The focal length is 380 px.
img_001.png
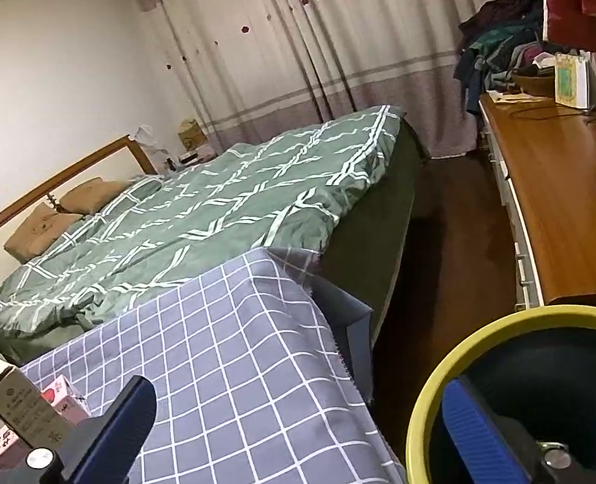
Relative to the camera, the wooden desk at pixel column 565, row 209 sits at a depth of 60.3 cm.
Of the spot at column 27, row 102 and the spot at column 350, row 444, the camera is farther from the spot at column 27, row 102.
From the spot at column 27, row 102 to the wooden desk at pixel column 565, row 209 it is 309.6 cm.
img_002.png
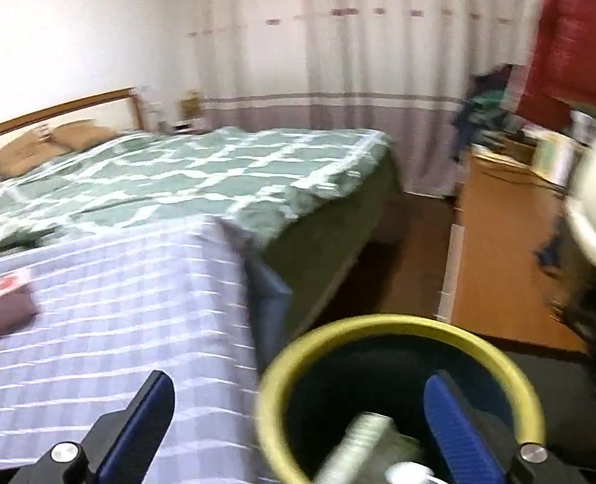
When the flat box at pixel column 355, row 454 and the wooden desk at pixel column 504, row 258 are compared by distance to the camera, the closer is the flat box.
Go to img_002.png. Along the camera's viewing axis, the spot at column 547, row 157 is 128.8 cm out.
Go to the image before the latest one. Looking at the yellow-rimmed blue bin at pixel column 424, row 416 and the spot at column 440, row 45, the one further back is the spot at column 440, row 45.
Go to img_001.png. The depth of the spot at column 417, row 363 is 121.3 cm.
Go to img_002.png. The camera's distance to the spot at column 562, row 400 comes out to 46.7 cm.
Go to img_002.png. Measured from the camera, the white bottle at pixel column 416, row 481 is 32.3 cm away.
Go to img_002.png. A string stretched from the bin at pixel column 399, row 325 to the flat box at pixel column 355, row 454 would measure 14.1 cm.
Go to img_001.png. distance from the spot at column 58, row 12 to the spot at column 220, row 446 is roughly 357.3 cm
